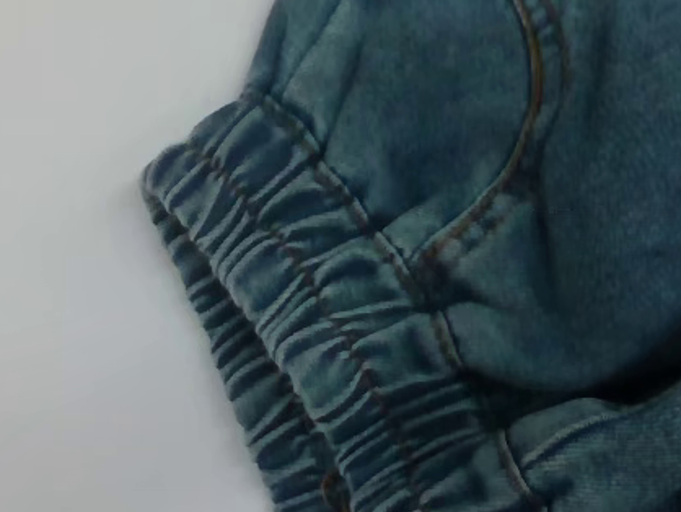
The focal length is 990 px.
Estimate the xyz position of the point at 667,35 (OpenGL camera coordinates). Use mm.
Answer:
(83, 56, -254)

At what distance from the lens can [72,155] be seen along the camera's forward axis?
0.28 metres

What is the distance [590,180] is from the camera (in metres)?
0.25

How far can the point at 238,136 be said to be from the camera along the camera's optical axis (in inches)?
10.40

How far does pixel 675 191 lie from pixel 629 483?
73mm

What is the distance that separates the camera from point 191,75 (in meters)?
0.28

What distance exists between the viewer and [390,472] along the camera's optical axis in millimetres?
233

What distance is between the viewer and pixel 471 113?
259 mm

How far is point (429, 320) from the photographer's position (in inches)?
9.46

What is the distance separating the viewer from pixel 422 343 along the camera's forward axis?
0.782ft

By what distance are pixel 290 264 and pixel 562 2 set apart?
0.10 m

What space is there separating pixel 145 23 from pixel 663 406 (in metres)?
0.17

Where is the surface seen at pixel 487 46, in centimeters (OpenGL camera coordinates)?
(3.9, 5.5, -26.3)

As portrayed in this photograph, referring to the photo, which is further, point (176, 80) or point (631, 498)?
point (176, 80)

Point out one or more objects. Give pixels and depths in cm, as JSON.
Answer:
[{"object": "gathered waistband", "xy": [336, 432], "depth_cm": 23.5}]

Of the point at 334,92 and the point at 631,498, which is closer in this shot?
the point at 631,498

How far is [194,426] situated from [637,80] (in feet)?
0.47
